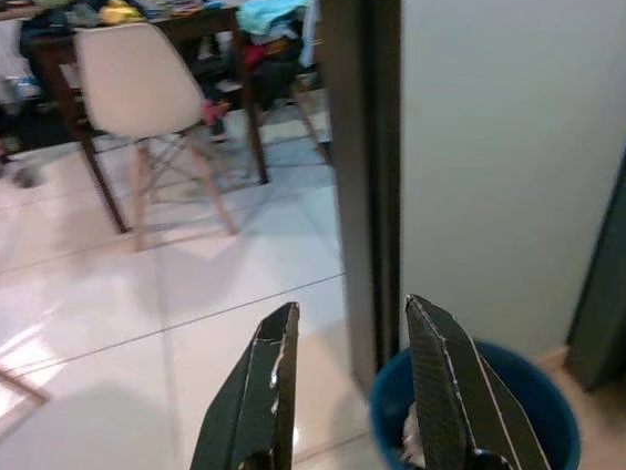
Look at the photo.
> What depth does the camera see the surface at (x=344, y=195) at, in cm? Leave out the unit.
74.8
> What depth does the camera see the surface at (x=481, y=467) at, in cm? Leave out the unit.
6.7
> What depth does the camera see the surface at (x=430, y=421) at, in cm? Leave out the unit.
8.3
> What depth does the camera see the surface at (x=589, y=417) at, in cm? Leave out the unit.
91.6
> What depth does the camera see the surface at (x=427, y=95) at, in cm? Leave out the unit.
51.7
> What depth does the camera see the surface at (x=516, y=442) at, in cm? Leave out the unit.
6.8
